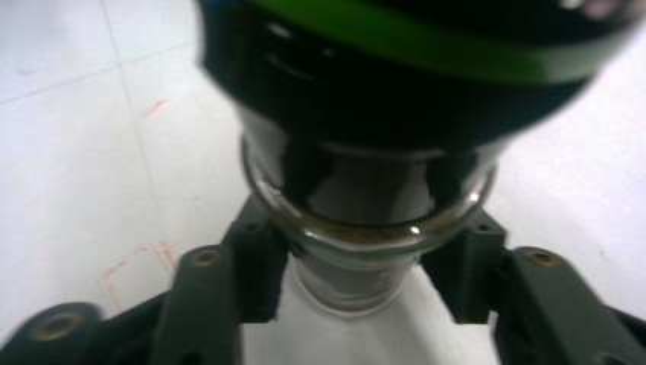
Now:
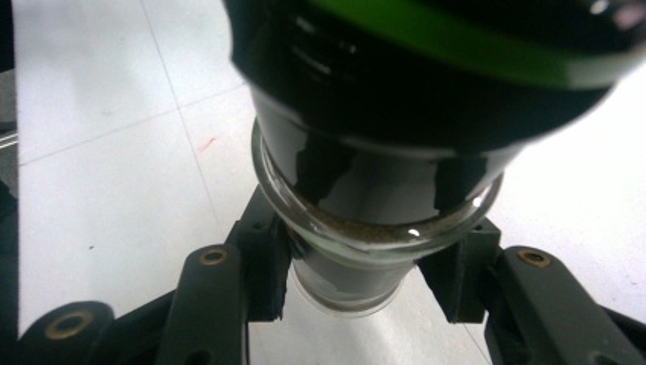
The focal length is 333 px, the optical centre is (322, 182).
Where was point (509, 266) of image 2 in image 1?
on the gripper
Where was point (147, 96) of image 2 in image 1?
[80, 52]
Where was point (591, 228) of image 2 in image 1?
out of view
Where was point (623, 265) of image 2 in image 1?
out of view
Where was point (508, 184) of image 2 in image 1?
[547, 154]
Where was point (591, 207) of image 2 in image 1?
out of view
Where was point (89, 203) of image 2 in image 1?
out of view
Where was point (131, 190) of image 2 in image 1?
[46, 167]
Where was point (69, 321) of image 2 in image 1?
on the gripper
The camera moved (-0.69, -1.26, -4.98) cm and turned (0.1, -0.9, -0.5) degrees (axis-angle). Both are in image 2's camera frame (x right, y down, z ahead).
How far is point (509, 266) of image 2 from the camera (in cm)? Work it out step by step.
Same point in image 1: it moves with the camera, so can't triangulate
Depth by eye ~ 6.7 cm
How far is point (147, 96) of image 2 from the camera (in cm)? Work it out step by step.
Same point in image 1: (80, 52)
Lens distortion: small
Corrected for the turn = (80, 52) rotated by (-0.1, 0.9, 0.5) degrees = (89, 52)
Parallax in x = 89 - 147 = -58 px
Pixels from centre = 89 - 322 = -233 px
Depth = (focal length * move right - pixels from centre * move ahead) / parallax = (333 * (-0.69) - (-233) * (-4.98)) / (-58) = (-229.77 - 1160.34) / (-58) = -1390.11 / (-58) = 24.0 cm
